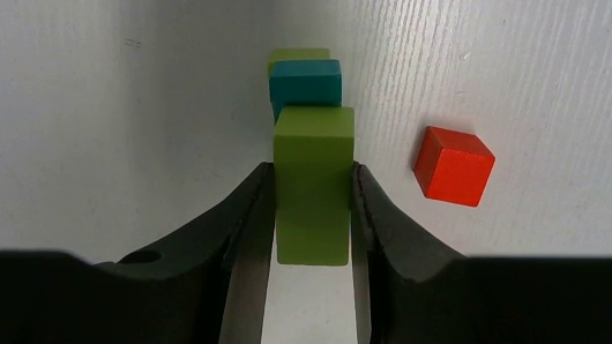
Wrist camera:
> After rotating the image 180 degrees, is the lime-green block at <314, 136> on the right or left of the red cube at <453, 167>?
Right.
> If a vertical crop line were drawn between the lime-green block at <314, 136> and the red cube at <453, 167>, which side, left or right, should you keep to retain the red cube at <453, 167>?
Right.
